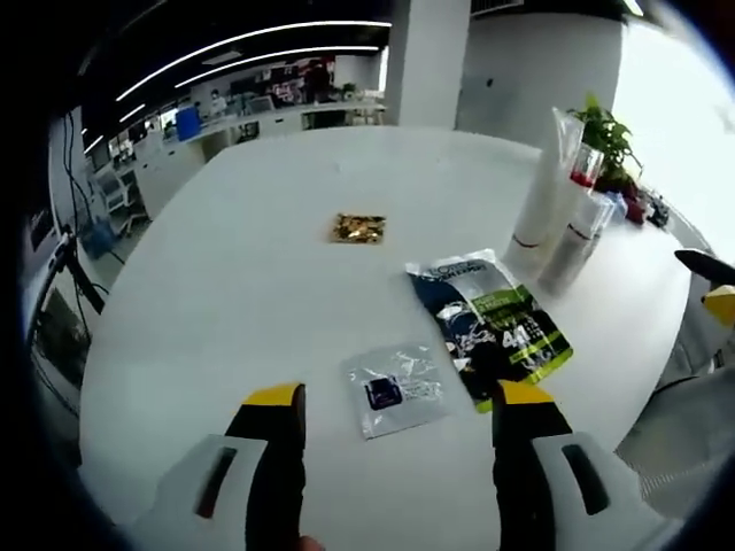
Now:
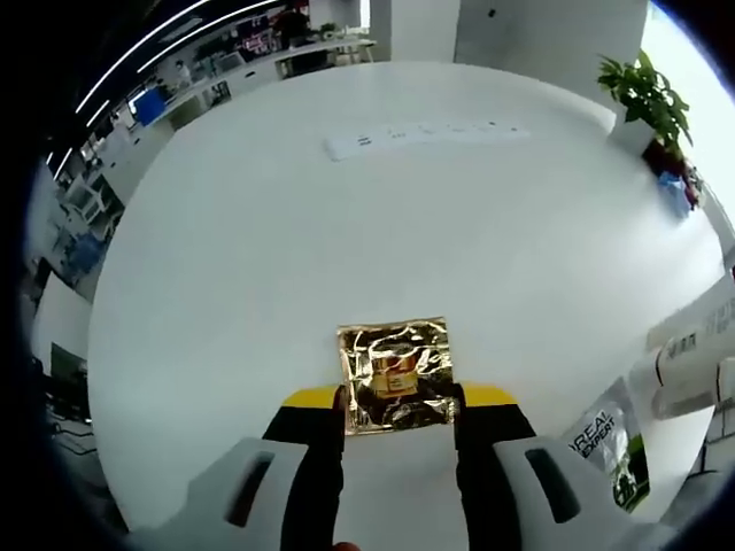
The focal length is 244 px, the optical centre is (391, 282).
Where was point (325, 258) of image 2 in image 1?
[328, 199]
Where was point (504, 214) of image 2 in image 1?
[421, 192]
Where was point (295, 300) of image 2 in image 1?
[312, 209]
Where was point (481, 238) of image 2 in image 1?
[404, 198]
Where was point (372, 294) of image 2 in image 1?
[346, 208]
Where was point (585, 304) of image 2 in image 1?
[463, 223]
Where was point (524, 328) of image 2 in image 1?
[416, 223]
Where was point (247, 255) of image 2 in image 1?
[290, 197]
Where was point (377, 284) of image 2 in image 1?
[349, 206]
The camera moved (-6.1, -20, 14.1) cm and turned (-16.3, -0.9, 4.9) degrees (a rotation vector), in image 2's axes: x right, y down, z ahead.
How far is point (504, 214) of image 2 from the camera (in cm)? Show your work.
Match in image 1: (421, 192)
Lens distortion: too large to triangulate
Depth by eye: about 19.3 cm
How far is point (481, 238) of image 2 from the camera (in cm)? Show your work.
Match in image 1: (404, 198)
Lens distortion: small
Without the rotation = (404, 198) rotated by (16.3, 0.9, -4.9) degrees = (399, 108)
Shift in y = 108 - 238 = -130 px
Pixels from centre = 108 - 282 = -174 px
Depth = (focal length * move down - pixels from centre * move ahead) / shift = (244 * (-20) - (-174) * 14.1) / (-130) = (-4880 - (-2453.4)) / (-130) = -2426.6 / (-130) = 18.7 cm
